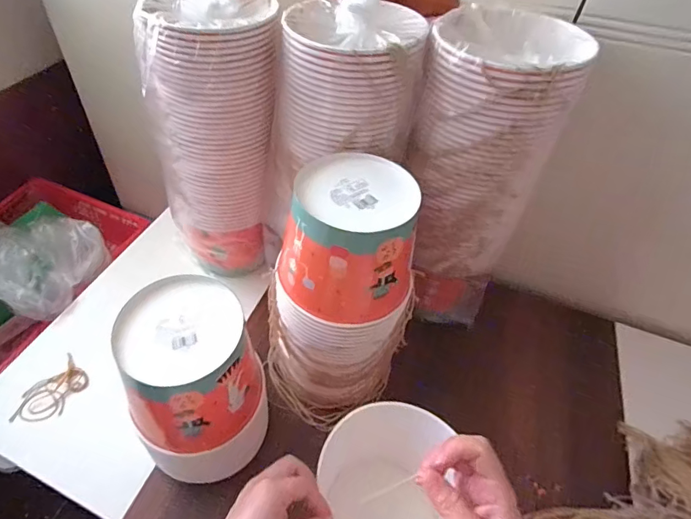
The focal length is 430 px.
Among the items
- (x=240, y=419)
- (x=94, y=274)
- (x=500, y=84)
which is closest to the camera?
(x=500, y=84)

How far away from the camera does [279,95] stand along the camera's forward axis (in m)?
0.51

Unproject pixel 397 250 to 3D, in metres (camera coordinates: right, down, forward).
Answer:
(0.050, -0.010, 0.442)

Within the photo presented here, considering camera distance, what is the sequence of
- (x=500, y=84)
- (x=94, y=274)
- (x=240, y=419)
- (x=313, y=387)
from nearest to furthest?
(x=500, y=84)
(x=240, y=419)
(x=313, y=387)
(x=94, y=274)

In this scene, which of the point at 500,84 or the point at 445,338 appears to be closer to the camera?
the point at 500,84

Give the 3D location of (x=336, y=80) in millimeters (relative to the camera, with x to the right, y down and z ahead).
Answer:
(-10, -188, 443)

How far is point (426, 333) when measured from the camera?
0.73m

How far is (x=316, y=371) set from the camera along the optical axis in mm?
573

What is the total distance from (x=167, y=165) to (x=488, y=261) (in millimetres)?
476

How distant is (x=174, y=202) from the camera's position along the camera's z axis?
0.64 m

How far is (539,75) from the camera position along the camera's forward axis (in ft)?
1.37

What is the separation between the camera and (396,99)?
1.571 feet

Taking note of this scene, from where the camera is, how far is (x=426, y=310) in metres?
0.72

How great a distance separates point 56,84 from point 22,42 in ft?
0.58

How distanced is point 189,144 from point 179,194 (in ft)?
0.33

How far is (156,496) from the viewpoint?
0.53m

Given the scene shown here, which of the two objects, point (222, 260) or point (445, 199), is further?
point (222, 260)

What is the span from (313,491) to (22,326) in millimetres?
723

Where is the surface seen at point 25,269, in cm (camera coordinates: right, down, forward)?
(-52.4, 1.7, 65.5)

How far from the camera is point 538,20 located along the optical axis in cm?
51.2

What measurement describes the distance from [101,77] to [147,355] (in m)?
0.93

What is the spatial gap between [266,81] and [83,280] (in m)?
0.48

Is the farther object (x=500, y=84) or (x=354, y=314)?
(x=354, y=314)
